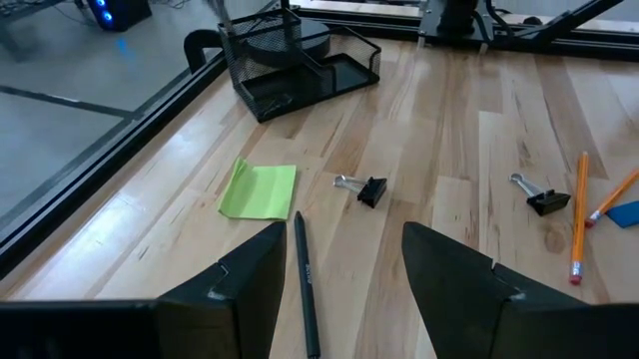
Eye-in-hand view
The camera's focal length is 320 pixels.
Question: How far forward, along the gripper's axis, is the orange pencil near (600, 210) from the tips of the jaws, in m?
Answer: 0.191

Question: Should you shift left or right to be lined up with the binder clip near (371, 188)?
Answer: right

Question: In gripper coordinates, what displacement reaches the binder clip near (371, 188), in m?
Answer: 0.042 right, 0.068 down, 0.223 forward

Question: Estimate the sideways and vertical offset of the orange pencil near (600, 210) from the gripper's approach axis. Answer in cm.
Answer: 26.4 right, 7.9 down

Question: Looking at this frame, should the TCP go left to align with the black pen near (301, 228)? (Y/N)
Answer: Y

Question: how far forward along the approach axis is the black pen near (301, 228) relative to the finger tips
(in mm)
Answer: 185

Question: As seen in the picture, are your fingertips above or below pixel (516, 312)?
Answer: above

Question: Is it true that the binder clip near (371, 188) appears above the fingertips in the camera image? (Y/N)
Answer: Y

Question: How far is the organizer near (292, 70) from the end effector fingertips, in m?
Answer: 0.430

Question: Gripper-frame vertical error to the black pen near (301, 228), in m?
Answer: 0.095 down

